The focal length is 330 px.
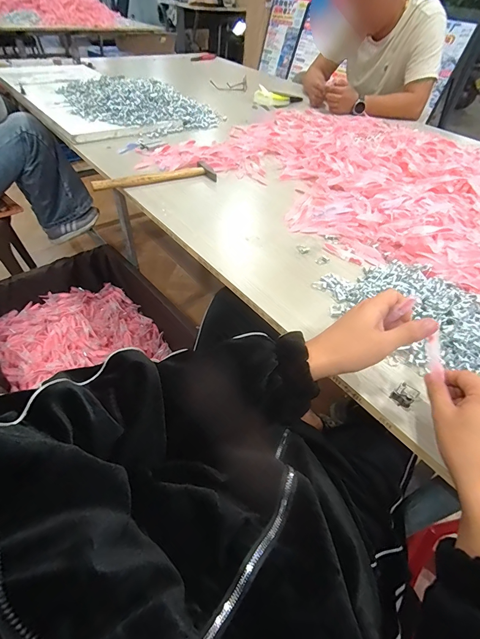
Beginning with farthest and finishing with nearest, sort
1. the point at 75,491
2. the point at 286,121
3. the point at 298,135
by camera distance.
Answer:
1. the point at 286,121
2. the point at 298,135
3. the point at 75,491

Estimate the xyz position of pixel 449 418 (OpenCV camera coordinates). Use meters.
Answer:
(0.200, 0.095, 0.318)

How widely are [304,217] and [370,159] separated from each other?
11.47 inches

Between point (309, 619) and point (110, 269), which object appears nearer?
point (309, 619)

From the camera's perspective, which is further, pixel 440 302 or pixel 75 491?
pixel 440 302

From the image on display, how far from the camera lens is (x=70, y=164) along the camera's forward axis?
1189 mm

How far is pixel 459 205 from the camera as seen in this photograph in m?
0.711

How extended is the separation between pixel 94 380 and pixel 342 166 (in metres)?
0.725

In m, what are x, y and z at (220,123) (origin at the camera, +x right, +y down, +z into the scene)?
(-0.064, -0.635, 1.080)

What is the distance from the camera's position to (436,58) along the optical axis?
120.0 cm

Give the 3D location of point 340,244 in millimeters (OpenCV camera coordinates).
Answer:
(188, -140, 621)

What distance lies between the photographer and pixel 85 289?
3.799 feet

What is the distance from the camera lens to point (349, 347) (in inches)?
13.33

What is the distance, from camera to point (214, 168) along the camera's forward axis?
2.666 feet

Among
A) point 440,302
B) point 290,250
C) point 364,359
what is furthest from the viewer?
point 290,250

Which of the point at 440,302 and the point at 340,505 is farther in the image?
the point at 440,302

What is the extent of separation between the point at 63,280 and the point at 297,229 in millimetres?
817

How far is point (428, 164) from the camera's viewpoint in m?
0.777

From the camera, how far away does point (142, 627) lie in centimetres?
18.3

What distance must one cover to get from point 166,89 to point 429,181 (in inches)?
31.92

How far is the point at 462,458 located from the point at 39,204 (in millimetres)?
1445

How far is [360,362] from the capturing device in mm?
343

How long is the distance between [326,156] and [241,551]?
83.4 cm
